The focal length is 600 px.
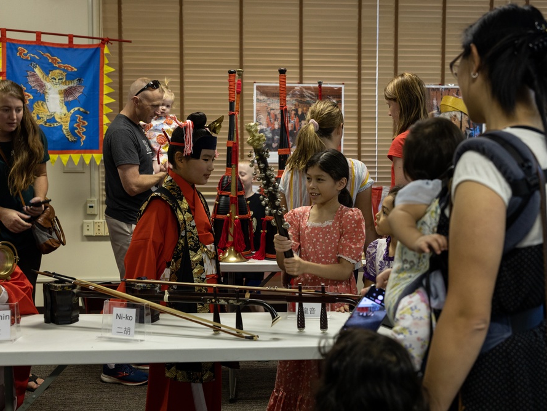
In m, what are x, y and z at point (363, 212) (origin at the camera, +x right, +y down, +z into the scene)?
(0.47, 0.04, 3.11)

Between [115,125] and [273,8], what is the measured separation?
2016 mm

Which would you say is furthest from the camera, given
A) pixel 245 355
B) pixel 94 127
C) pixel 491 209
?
pixel 94 127

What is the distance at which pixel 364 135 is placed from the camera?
16.8 ft

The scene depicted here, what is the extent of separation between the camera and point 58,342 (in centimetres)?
181

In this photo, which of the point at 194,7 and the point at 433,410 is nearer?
the point at 433,410

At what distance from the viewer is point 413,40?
5.07 m

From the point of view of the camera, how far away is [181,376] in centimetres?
209

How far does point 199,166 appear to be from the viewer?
2328 millimetres

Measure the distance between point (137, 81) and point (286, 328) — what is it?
2.26 m

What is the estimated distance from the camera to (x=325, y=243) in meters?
2.52

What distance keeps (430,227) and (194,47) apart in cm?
410

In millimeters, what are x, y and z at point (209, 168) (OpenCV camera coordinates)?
(-250, -144, 2358)

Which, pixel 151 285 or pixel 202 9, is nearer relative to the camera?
pixel 151 285

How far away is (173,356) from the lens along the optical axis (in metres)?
1.74

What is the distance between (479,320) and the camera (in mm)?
999

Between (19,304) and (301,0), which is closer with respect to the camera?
(19,304)

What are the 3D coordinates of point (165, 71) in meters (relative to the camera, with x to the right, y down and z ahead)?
(-0.88, -1.09, 4.93)

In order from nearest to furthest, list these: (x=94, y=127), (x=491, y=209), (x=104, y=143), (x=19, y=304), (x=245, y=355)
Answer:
(x=491, y=209), (x=245, y=355), (x=19, y=304), (x=104, y=143), (x=94, y=127)

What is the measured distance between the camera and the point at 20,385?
2.49 meters

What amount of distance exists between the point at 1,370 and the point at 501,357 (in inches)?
69.5

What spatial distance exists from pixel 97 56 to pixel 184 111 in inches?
32.1

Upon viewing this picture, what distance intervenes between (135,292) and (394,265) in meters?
1.06
